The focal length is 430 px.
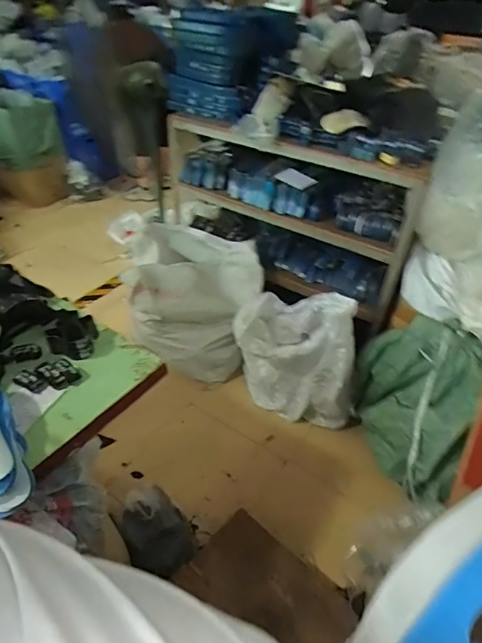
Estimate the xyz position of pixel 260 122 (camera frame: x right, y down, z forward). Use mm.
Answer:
(74, -746, 1617)

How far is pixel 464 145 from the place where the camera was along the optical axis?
1304 millimetres

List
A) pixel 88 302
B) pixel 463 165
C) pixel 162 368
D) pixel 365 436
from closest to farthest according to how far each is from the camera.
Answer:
1. pixel 162 368
2. pixel 463 165
3. pixel 365 436
4. pixel 88 302

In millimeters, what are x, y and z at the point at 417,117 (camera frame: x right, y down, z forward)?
(618, -711, 1508)

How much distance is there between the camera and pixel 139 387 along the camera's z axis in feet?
3.450

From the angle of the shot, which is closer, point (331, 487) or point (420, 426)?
point (420, 426)

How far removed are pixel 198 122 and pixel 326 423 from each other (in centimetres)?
137.7

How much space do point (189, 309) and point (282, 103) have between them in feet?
2.793

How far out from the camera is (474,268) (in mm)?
1374

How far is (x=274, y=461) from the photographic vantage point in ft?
5.682

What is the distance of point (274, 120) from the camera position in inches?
64.05

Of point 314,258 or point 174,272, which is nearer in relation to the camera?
point 174,272

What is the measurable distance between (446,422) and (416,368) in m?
0.204

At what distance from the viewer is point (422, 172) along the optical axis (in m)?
1.461

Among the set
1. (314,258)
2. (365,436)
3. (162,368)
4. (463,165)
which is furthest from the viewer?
(314,258)

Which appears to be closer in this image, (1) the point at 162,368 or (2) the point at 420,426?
(1) the point at 162,368

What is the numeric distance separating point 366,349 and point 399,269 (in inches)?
12.79

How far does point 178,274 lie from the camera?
73.43 inches

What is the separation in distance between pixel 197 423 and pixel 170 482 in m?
0.250

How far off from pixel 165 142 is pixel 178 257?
2.744 feet

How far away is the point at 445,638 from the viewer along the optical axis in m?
0.281

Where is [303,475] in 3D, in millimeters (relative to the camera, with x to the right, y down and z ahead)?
(244, 607, 1695)

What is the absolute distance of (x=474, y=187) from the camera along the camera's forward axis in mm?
1359
